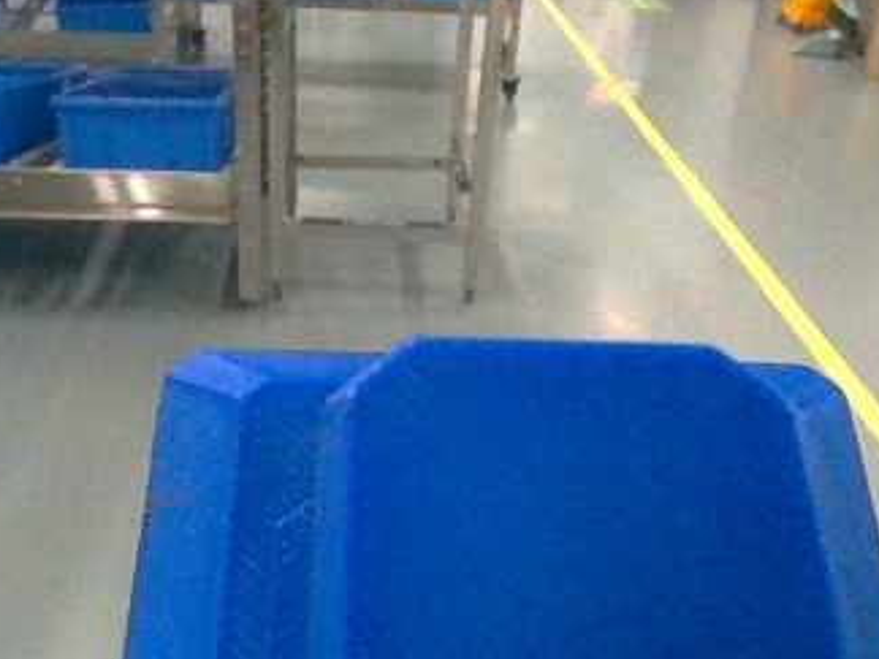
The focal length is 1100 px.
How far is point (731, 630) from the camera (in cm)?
6.2
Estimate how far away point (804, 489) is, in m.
0.066
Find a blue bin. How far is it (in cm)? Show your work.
Pixel: (188, 134)
Endpoints: (58, 117), (231, 117)
Size in pixels = 231 − 58 = 173 px
Real size ≈ 35.6 cm
Depth = focal length × real size / size in pixels = 1100 × 35.6 / 173 = 226.4 cm
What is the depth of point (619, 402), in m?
0.067
